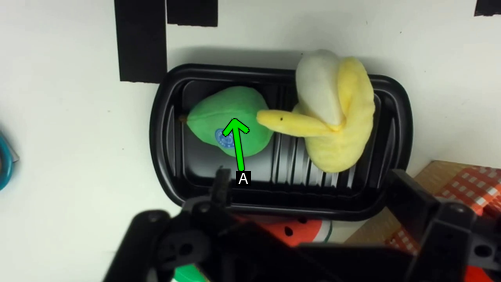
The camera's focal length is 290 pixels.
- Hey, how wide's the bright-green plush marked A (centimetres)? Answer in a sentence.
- In reality, the bright-green plush marked A is 7.2 centimetres wide.
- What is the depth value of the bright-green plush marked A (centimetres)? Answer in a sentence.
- The camera is separated from the bright-green plush marked A by 24.6 centimetres.
